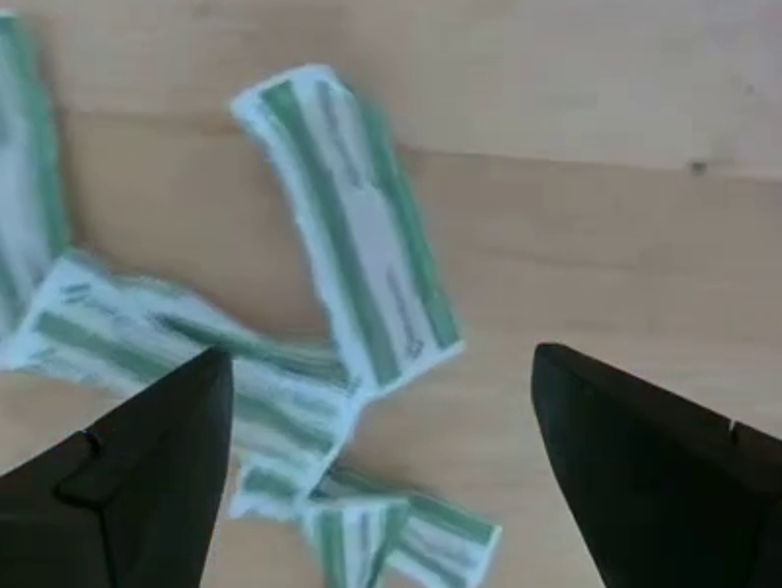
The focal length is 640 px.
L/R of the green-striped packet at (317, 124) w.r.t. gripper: left
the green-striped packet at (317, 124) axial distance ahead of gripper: 5 cm
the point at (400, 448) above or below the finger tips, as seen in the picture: below
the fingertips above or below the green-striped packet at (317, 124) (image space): below
